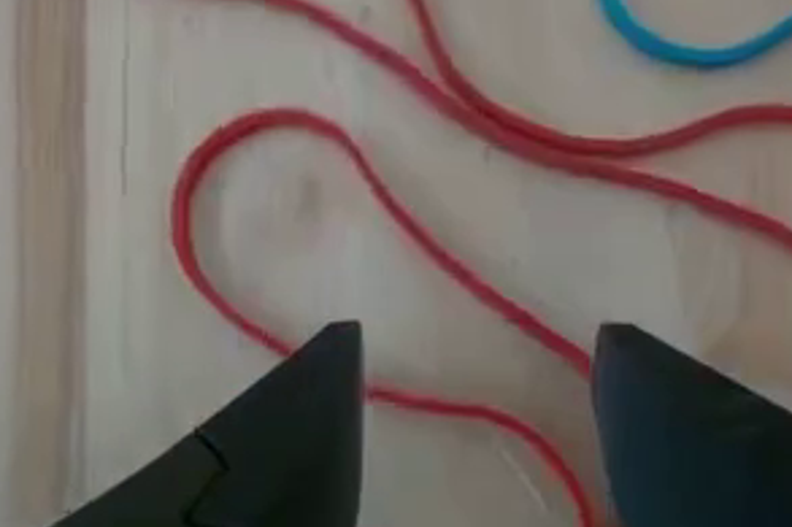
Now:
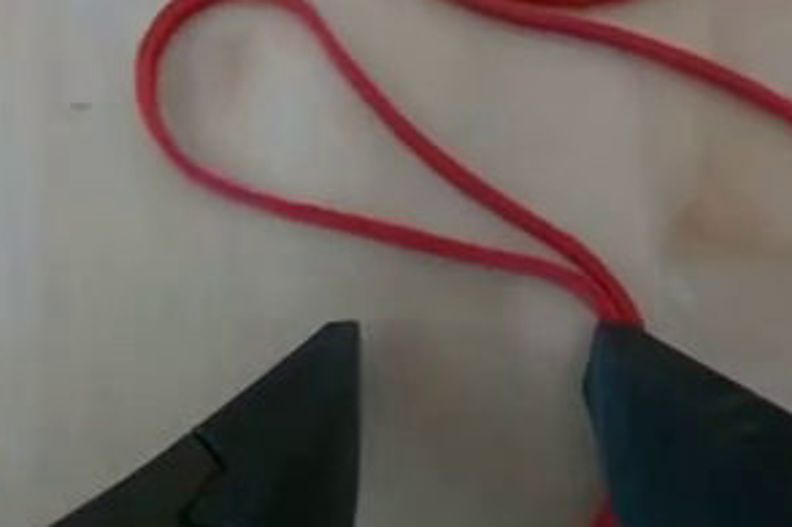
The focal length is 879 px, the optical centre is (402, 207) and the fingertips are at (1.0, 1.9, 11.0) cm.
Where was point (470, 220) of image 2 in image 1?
[513, 347]
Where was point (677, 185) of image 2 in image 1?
[712, 316]
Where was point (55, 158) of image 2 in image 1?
[162, 285]
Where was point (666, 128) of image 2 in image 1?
[702, 268]
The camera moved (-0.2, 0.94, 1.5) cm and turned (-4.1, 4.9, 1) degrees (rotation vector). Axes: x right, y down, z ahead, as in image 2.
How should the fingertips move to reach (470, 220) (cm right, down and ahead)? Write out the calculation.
Match in image 1: (513, 347)
Lens distortion: small
With the camera's turn undone = (513, 347) rotated by (4.1, -4.9, -1) degrees = (438, 281)
Disparity in y = 281 - 220 = 61 px
Pixels from centre = 281 - 207 = 74 px
Depth = (focal length * move down - pixels from centre * move ahead) / disparity = (879 * 0.94 - 74 * 1.5) / 61 = (826.26 - 111) / 61 = 715.26 / 61 = 11.7 cm
Right of the camera = (x - centre x) * depth / focal length = (470 - 402) * 11.7 / 879 = 0.9 cm
Down from the camera = (y - centre y) * depth / focal length = (220 - 207) * 11.7 / 879 = 0.2 cm
From the fingertips = (right, down, depth) - fingertips = (0.9, 0.2, 11.7) - (1.0, 1.9, 11.0) = (-0.1, -1.7, 0.7) cm
Between the fingers? maybe
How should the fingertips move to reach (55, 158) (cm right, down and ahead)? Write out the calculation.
Match in image 1: (162, 285)
Lens distortion: small
With the camera's turn undone = (162, 285) rotated by (4.1, -4.9, -1) degrees = (81, 228)
Disparity in y = 228 - 158 = 70 px
Pixels from centre = 228 - 207 = 21 px
Depth = (focal length * move down - pixels from centre * move ahead) / disparity = (879 * 0.94 - 21 * 1.5) / 70 = (826.26 - 31.5) / 70 = 794.76 / 70 = 11.4 cm
Right of the camera = (x - centre x) * depth / focal length = (55 - 402) * 11.4 / 879 = -4.5 cm
Down from the camera = (y - centre y) * depth / focal length = (158 - 207) * 11.4 / 879 = -0.6 cm
From the fingertips = (right, down, depth) - fingertips = (-4.5, -0.6, 11.4) - (1.0, 1.9, 11.0) = (-5.5, -2.5, 0.4) cm
Between the fingers? no
